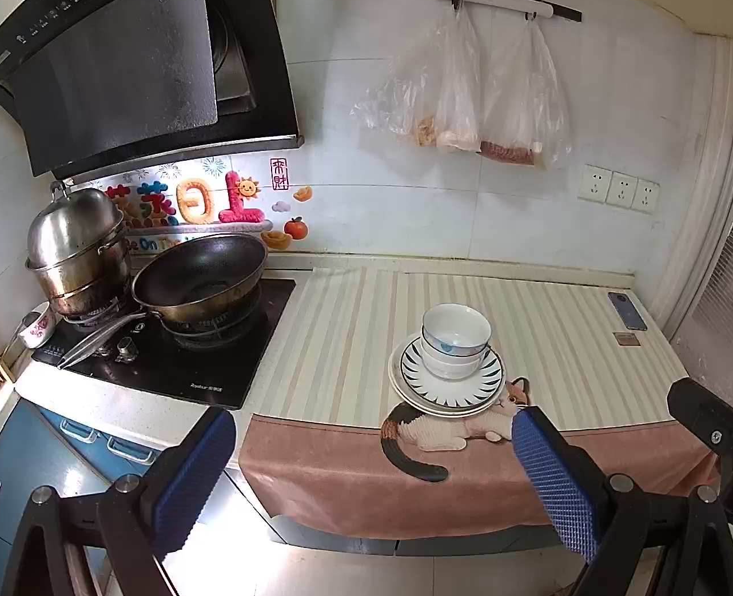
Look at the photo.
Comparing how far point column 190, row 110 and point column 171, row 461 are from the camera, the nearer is point column 171, row 461.
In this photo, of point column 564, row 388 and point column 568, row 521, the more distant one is point column 564, row 388.
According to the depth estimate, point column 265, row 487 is 53.1 cm from the camera.
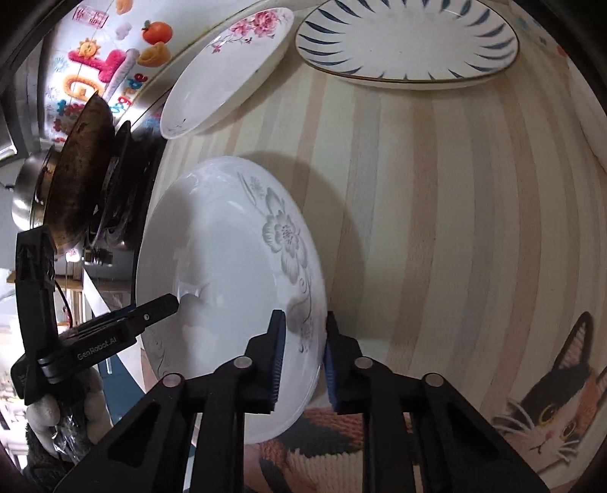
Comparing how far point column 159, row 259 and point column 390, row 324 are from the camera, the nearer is point column 390, row 324.
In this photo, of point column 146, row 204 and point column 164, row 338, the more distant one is point column 146, row 204.
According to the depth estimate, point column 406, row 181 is 11.6 cm from the camera.
